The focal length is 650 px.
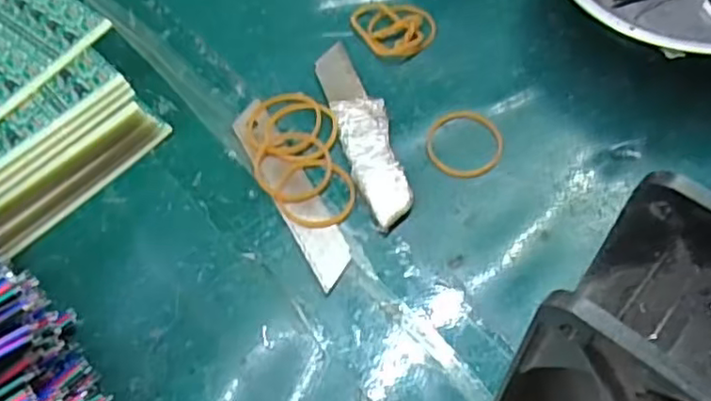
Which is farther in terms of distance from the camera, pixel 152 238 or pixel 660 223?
pixel 152 238

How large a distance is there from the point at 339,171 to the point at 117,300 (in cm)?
10.3

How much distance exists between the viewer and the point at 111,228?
10.59 inches

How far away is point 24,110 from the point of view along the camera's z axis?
268mm

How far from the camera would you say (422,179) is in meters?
0.271

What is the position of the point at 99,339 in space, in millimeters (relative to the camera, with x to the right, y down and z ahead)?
(-98, 53, 246)

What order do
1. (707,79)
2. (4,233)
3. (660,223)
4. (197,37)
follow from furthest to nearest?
(197,37)
(707,79)
(4,233)
(660,223)

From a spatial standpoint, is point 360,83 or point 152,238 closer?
point 152,238

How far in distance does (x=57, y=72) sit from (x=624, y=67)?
0.821 feet

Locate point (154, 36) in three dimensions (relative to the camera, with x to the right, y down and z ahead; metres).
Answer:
(-0.101, -0.083, 0.326)

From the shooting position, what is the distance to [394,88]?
0.976 ft

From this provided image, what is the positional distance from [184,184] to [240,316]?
0.068 meters

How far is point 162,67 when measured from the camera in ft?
1.032

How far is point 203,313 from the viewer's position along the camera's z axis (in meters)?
0.247

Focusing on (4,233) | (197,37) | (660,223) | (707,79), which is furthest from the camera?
(197,37)

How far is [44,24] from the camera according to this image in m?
0.289

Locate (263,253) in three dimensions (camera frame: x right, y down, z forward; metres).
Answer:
(-0.037, 0.021, 0.258)

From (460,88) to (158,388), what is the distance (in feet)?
0.590

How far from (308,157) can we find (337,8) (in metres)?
0.091

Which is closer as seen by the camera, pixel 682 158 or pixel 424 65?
pixel 682 158

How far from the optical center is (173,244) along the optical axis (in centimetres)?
26.3

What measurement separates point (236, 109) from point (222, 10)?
0.221 ft

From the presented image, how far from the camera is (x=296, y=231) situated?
261mm
